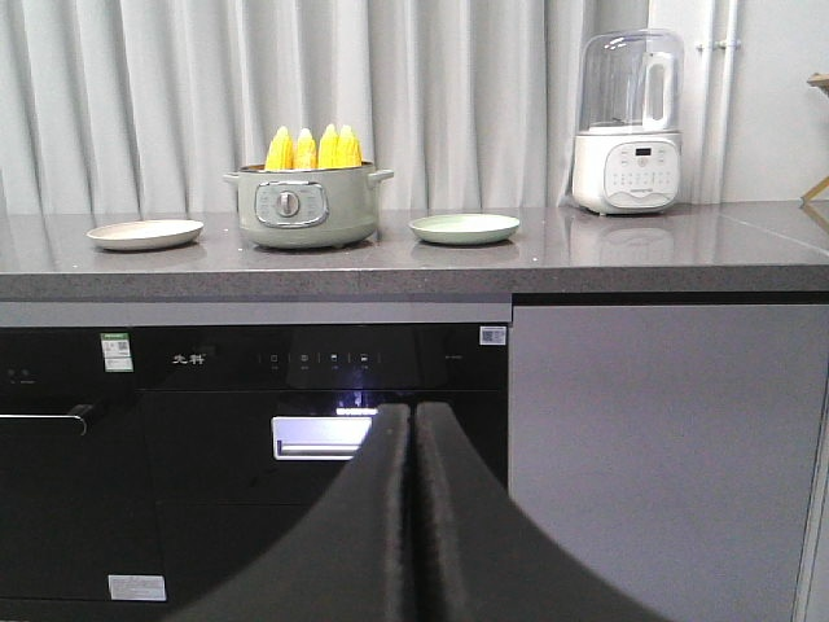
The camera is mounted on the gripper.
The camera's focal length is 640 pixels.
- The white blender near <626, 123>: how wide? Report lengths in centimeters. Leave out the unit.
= 22.5
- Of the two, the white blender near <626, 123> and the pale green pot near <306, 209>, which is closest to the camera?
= pale green pot
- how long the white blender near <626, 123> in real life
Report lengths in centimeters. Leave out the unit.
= 35.9
